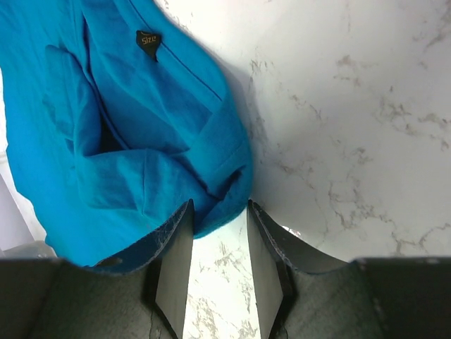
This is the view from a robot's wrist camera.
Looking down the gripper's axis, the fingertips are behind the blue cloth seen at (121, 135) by 7.9 centimetres.
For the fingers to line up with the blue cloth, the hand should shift 7.7 centimetres to the left.
